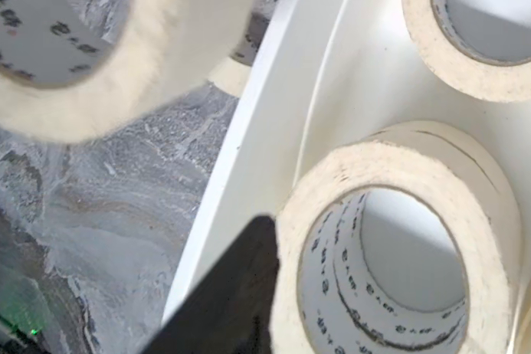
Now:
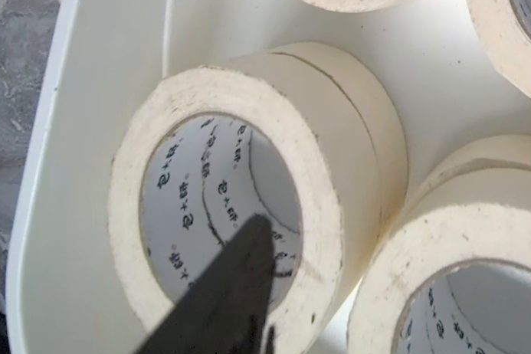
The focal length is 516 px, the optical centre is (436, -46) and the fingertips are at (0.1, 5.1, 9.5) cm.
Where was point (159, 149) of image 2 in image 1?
[323, 214]
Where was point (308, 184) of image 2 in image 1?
[478, 263]
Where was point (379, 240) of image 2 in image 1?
[526, 322]
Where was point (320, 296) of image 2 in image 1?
out of view
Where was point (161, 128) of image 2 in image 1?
[328, 195]
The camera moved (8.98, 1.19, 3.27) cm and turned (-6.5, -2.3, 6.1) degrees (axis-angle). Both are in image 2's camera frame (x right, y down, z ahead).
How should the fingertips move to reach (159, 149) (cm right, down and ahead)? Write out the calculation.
In image 1: (323, 214)
Lens distortion: small
Corrected for the turn = (323, 214) rotated by (6.5, 2.3, -6.1) degrees = (373, 152)
Disparity in x = 373 - 159 = 214 px
Pixels from centre = 373 - 436 = -63 px
Depth = (focal length * move right - pixels from centre * move ahead) / disparity = (516 * 8.98 - (-63) * 3.27) / 214 = (4633.68 - (-206.01)) / 214 = 4839.69 / 214 = 22.6 cm
Right of the camera: about -12.1 cm
Down from the camera: about 8.0 cm
Offset = (right, down, depth) - fingertips = (-12.1, 8.0, 22.6) - (0.1, 5.1, 9.5) = (-12.2, 2.9, 13.1) cm
If I closed now, would that point be between the fingertips? no
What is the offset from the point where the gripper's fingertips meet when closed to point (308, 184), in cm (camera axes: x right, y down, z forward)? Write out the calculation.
In image 1: (478, 263)
Lens distortion: small
Corrected for the turn = (478, 263) rotated by (6.5, 2.3, -6.1) degrees = (524, 183)
Disparity in x = 524 - 308 = 216 px
Pixels from centre = 524 - 436 = 88 px
Depth = (focal length * move right - pixels from centre * move ahead) / disparity = (516 * 8.98 - 88 * 3.27) / 216 = (4633.68 - 287.76) / 216 = 4345.92 / 216 = 20.1 cm
Right of the camera: about -5.0 cm
Down from the camera: about 8.4 cm
Offset = (right, down, depth) - fingertips = (-5.0, 8.4, 20.1) - (0.1, 5.1, 9.5) = (-5.1, 3.3, 10.6) cm
If I closed now, would that point be between the fingertips? no
